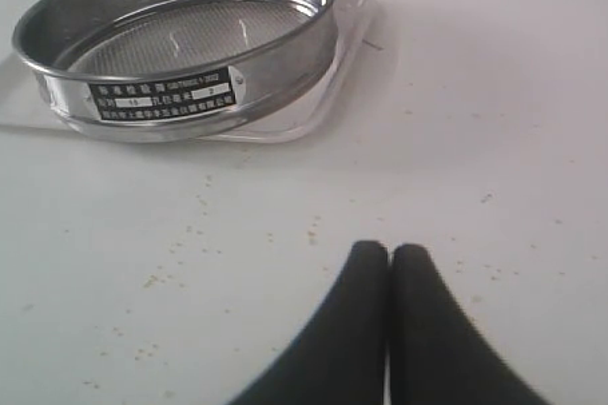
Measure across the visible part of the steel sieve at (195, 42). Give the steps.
Actual size ~ 18.2 cm
Opposite edges: (32, 69), (334, 19)
Size in pixels = sqrt((334 - 32)**2 + (69 - 19)**2) = 306 px
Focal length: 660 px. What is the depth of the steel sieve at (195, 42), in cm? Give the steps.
Distance from the camera = focal length * actual size / size in pixels = 660 * 18.2 / 306 = 39.3 cm
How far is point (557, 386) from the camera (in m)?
0.262
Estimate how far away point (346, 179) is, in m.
0.371
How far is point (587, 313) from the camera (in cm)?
28.7
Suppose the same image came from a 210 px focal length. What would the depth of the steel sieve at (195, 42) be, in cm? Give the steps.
Distance from the camera = focal length * actual size / size in pixels = 210 * 18.2 / 306 = 12.5 cm
